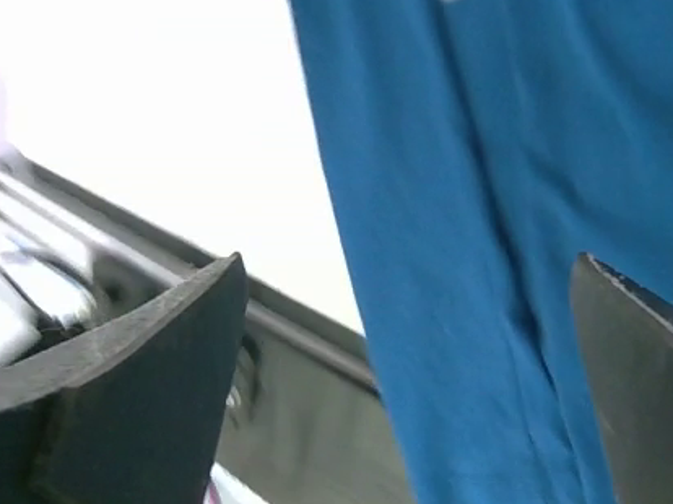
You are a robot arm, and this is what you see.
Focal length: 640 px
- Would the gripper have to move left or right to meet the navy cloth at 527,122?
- Right for the navy cloth at 527,122.
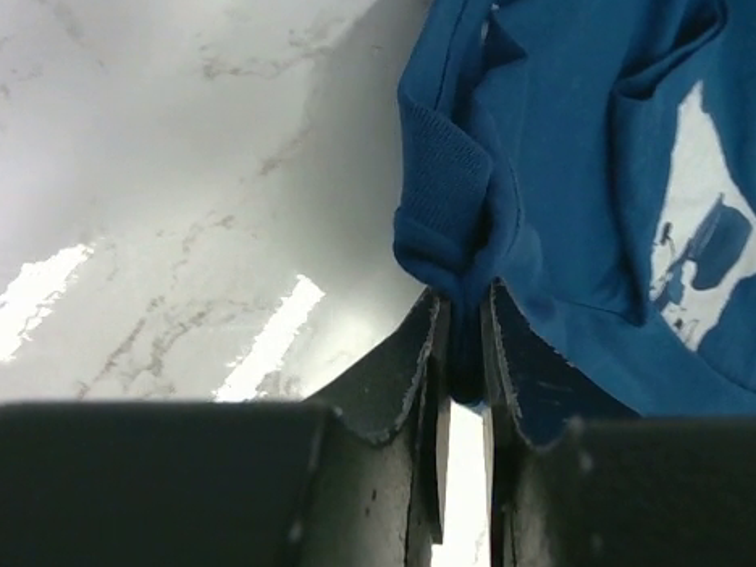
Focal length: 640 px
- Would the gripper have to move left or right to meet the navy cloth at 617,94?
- Right for the navy cloth at 617,94.
